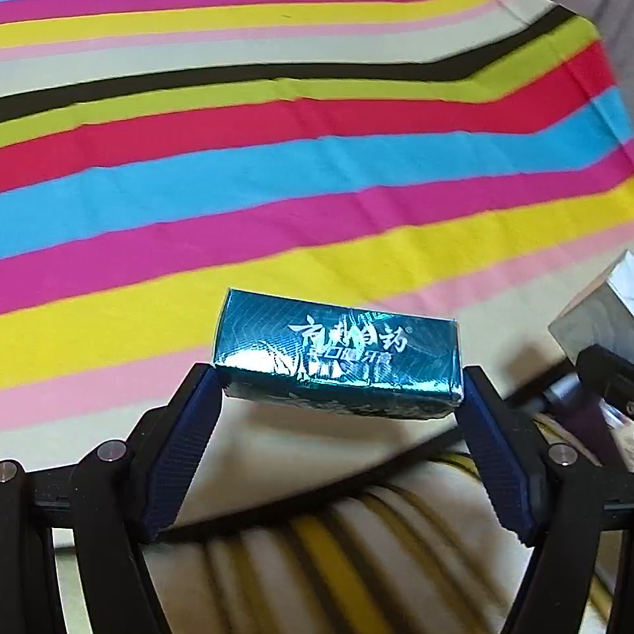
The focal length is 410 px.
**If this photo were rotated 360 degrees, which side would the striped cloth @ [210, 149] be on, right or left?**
left

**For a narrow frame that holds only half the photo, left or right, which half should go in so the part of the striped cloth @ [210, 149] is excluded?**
right

